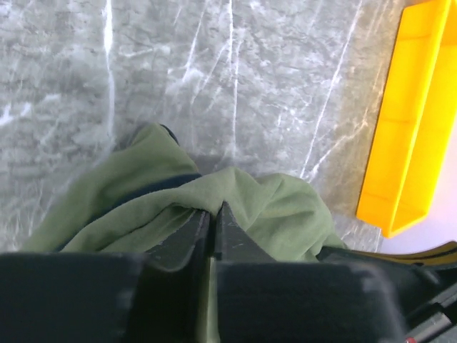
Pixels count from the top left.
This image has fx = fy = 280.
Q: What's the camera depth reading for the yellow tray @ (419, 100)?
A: Looks like 40.2 centimetres.
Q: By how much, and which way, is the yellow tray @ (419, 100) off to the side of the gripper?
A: Estimate: 28.2 centimetres to the right.
